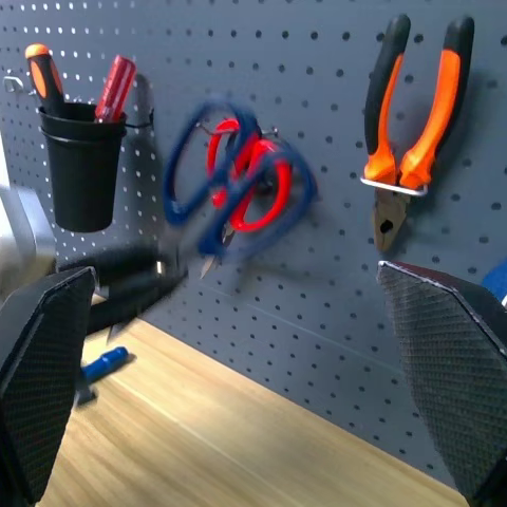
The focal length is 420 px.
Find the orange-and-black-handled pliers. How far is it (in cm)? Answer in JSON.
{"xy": [47, 81], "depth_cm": 37.7}
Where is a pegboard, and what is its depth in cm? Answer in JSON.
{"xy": [293, 317], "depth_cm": 43.6}
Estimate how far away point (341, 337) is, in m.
0.408
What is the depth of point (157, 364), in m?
0.488
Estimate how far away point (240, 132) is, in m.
0.345
